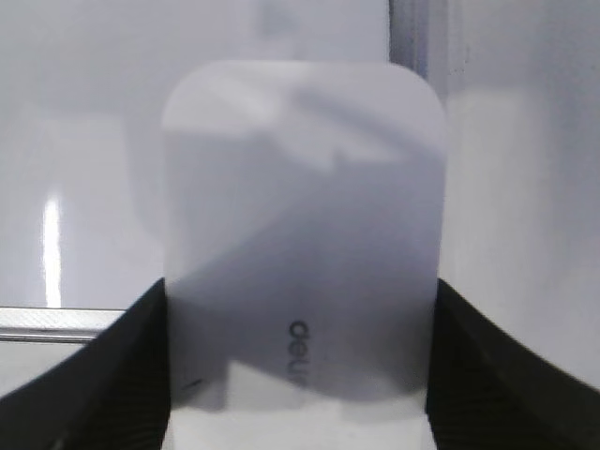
Q1. Is the eraser at (302, 225) nearer to the camera than pixel (195, 13), or the other way round?
A1. the eraser at (302, 225)

Q2. Is pixel (505, 235) nearer to the camera than pixel (278, 282), or the other way round?
A2. pixel (278, 282)

Q3. Is pixel (313, 47) nearer to the camera than pixel (335, 167), or the other way round?
A3. pixel (335, 167)

Q4. Is pixel (252, 401) nearer to the camera than pixel (71, 258), or the other way round?
A4. pixel (252, 401)

Q5. Straight-line distance, pixel (252, 401) to the eraser at (302, 225)?
A5. 1.7 inches

